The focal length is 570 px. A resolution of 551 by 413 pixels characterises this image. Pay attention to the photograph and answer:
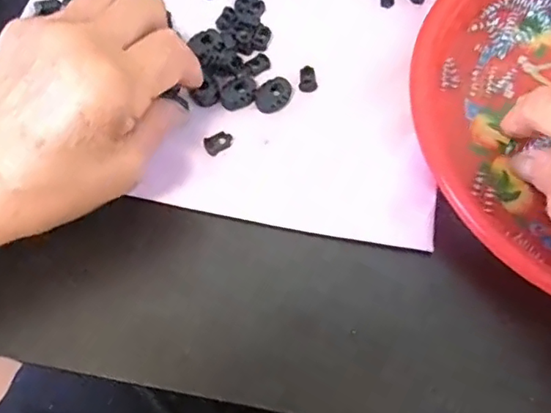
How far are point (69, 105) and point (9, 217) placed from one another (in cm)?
5.5

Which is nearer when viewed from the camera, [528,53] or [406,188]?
[406,188]

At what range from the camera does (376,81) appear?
1.111 feet

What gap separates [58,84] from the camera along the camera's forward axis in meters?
0.225

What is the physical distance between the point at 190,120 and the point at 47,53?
0.344 ft

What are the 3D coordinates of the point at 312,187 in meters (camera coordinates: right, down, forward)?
(0.020, -0.010, 0.309)

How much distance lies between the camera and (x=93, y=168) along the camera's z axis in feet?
0.788

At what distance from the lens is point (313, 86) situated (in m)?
0.333

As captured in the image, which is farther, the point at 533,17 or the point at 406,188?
the point at 533,17

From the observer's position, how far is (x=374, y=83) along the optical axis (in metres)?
0.338

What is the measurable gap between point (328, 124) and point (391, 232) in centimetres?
7.5

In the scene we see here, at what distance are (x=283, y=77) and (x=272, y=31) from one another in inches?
1.54

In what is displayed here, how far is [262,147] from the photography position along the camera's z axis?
0.320 metres

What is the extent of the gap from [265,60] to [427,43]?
94 mm

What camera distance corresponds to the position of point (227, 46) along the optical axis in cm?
33.6

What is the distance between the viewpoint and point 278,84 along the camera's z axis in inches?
12.87

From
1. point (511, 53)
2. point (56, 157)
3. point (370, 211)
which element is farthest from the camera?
point (511, 53)

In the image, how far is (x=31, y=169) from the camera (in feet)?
0.751

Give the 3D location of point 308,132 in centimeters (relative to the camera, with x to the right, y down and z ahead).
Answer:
(1.9, -4.2, 32.4)

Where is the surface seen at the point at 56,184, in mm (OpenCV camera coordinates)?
(-91, -9, 236)

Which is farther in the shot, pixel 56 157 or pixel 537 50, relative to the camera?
pixel 537 50

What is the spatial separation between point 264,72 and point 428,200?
0.121 meters

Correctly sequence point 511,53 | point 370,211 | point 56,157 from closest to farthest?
point 56,157
point 370,211
point 511,53
